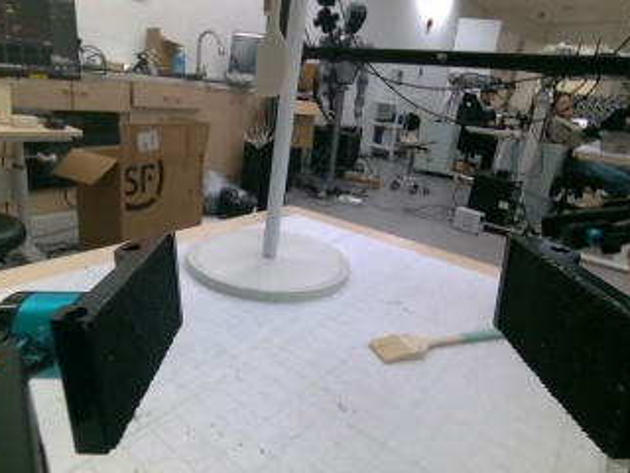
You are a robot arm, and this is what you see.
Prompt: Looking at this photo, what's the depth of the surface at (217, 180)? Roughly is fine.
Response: I'd estimate 108 inches.

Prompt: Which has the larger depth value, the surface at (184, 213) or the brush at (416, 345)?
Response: The surface at (184, 213) lies farther out.

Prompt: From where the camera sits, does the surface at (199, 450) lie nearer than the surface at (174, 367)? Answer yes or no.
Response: Yes.

